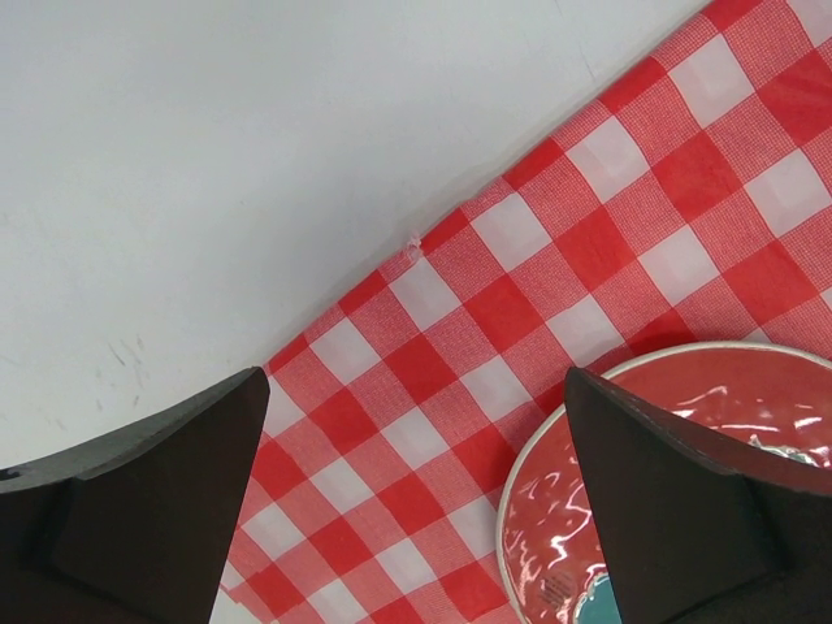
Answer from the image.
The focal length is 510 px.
Question: In order to align with the plate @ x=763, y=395, should the arm translate left or right?
Answer: Right.

Question: How much further along its pointing direction must the tool tip go to reach the level of the plate? Roughly is fine. Say it as you would aloud.
Answer: Two inches.

